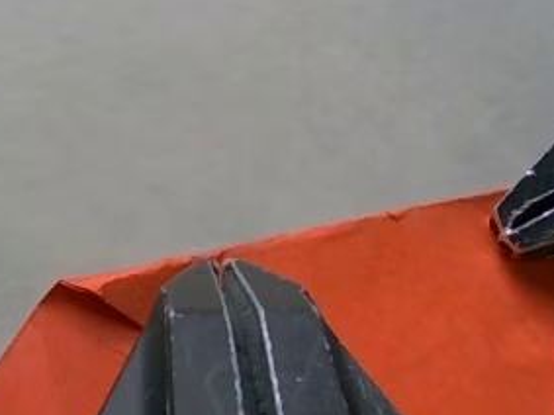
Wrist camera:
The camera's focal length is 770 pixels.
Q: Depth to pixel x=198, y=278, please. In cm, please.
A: 8.4
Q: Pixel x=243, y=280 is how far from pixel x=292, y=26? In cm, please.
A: 7.8
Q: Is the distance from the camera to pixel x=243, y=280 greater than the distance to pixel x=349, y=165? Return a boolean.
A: false
